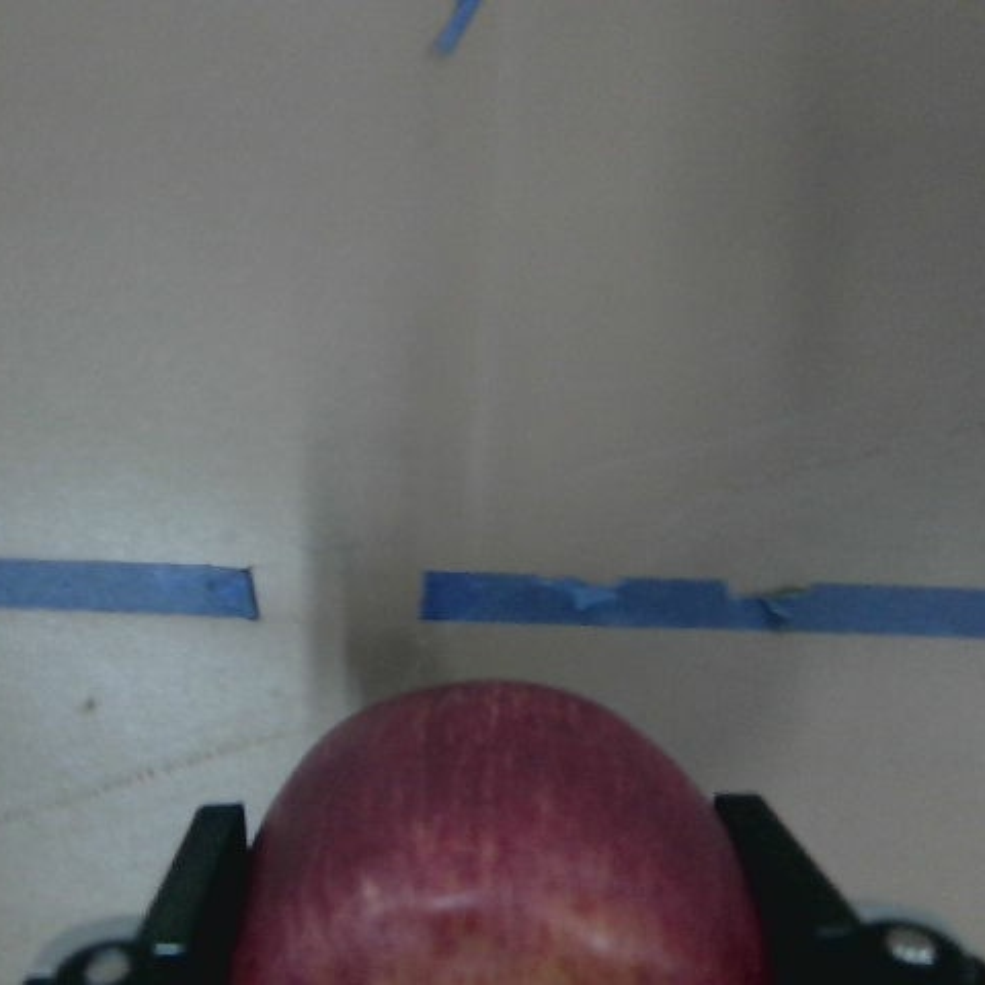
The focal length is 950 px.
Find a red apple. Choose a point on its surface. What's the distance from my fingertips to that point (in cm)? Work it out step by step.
Where the fingertips would meet: at (474, 836), depth ≈ 16.0 cm
Red apple: at (489, 832), depth ≈ 12.1 cm
Forward = object depth - fingertip depth = 12.1 - 16.0 = -3.9 cm
Right of the fingertips ≈ -0.1 cm
Down from the fingertips ≈ -1.5 cm
Distance = √(forward² + right² + down²) = √((-3.9)² + (-0.1)² + (-1.5)²) = 4.2 cm
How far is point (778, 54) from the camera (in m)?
0.17
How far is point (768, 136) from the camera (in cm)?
17.5
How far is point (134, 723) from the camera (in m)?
0.19
